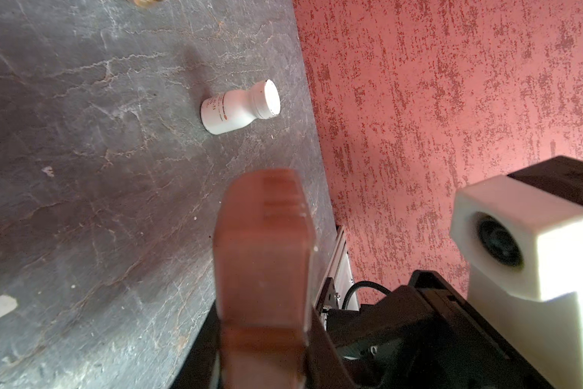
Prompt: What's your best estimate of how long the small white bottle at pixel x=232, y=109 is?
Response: 3.0 inches

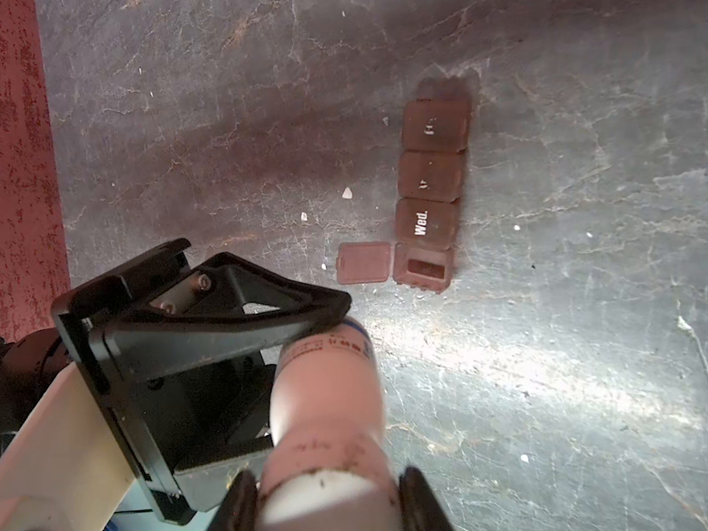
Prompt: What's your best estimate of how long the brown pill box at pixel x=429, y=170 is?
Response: 1.6 inches

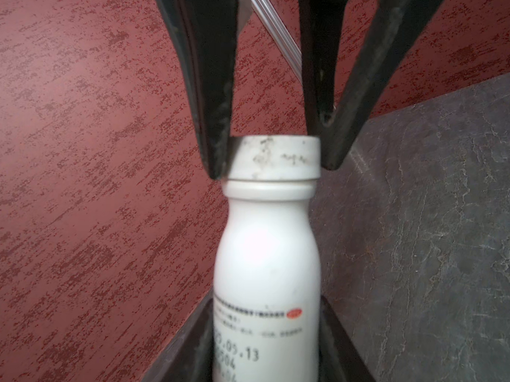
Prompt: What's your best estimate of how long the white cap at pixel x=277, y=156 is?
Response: 1.0 inches

